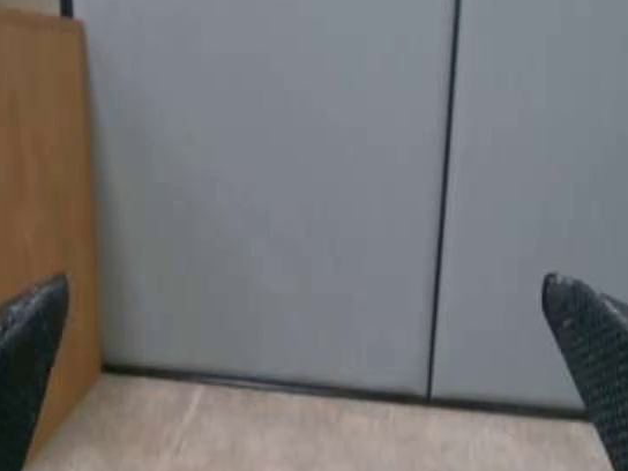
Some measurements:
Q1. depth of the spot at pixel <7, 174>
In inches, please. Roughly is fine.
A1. approx. 25 in

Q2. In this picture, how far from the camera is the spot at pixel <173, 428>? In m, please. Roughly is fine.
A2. approx. 0.80 m

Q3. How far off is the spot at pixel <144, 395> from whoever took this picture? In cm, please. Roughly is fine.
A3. approx. 88 cm

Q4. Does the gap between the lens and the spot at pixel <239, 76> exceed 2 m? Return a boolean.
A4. false

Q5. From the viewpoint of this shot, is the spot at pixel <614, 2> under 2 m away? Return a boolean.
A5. true

